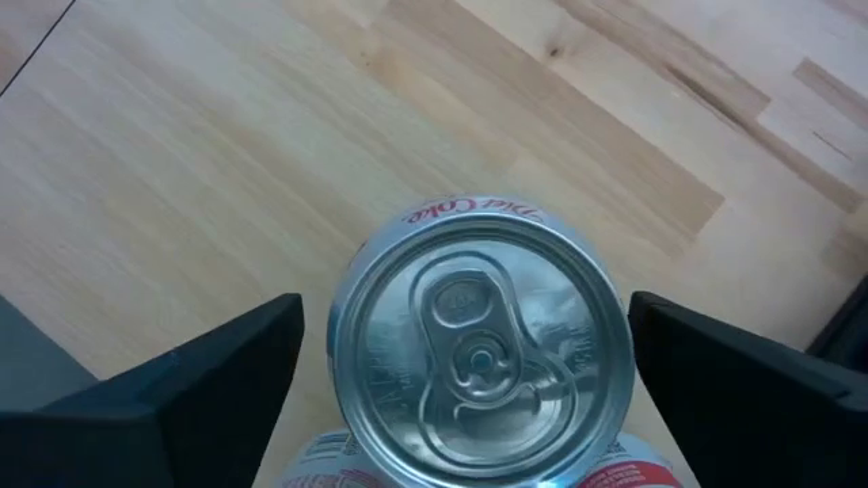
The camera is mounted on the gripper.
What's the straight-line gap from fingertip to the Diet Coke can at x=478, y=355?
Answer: Approximately 0.7 in
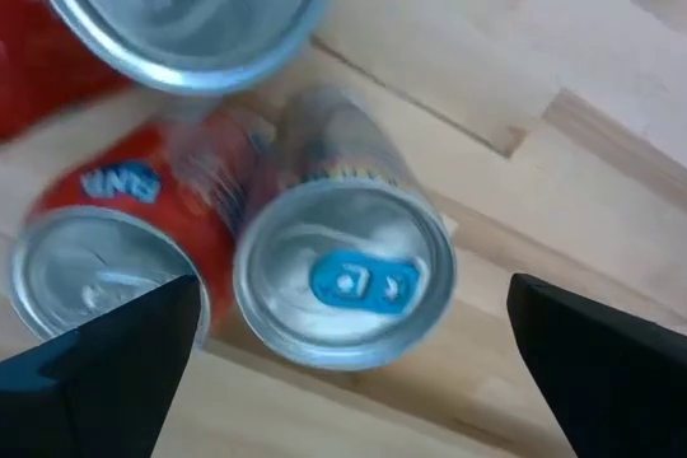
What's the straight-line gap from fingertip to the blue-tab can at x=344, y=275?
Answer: Approximately 0.6 in
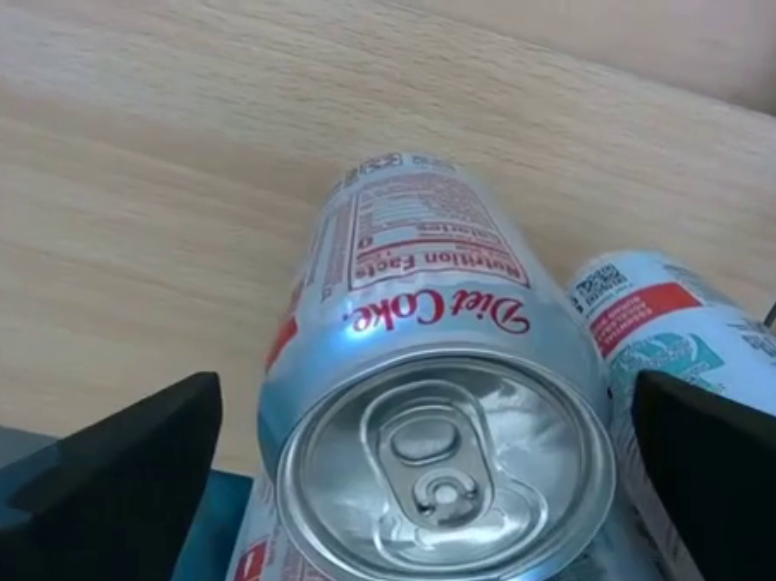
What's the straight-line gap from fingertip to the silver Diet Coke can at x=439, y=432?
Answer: Approximately 0.8 in
